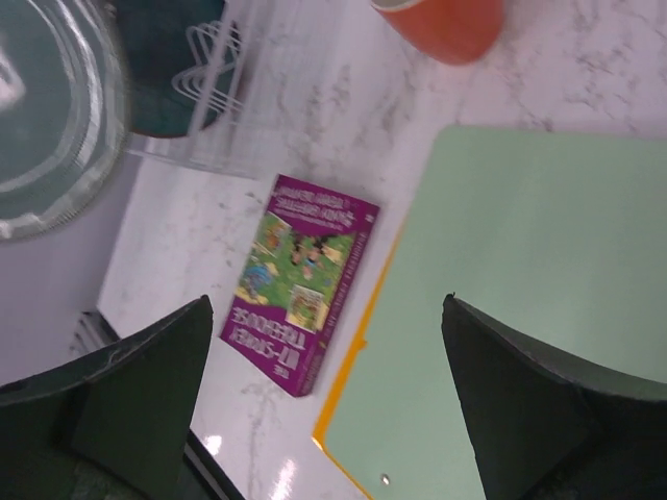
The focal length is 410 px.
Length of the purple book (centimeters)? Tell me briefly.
About 19 cm, I think.

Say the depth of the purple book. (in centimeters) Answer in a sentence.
Its depth is about 40 cm.

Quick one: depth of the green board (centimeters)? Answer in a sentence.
It's about 28 cm away.

